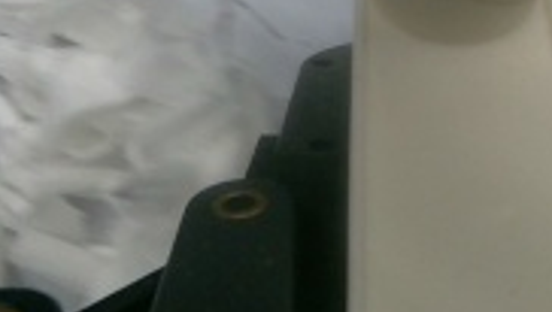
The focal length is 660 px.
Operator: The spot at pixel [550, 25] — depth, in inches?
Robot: 3.5 inches
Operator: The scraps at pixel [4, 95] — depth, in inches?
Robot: 7.2 inches
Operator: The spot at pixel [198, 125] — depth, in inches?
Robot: 6.9 inches
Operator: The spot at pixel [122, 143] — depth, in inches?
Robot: 6.8 inches
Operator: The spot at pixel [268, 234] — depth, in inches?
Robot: 2.8 inches
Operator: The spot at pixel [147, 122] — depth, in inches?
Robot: 6.9 inches
